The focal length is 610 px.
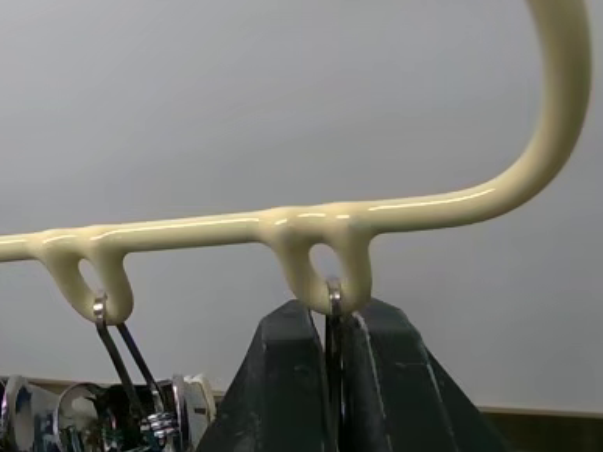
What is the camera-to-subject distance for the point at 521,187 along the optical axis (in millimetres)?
79

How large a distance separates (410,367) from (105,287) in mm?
60

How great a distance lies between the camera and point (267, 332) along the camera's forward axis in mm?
83

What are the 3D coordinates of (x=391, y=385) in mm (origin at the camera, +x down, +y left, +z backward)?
(19, -11, -72)

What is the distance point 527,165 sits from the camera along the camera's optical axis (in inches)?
3.07

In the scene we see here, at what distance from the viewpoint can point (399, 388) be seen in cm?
7.1

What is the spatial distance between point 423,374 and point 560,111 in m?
0.036

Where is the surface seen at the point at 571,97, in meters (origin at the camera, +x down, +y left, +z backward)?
(-0.015, -0.032, -0.073)

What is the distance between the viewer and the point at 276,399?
69mm

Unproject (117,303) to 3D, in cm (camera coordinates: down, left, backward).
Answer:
(1.4, 3.3, -10.8)

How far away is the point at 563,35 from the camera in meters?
0.071

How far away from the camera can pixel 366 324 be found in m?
0.084

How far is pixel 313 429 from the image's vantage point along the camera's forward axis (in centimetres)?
6.5

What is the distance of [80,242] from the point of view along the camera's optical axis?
105 mm
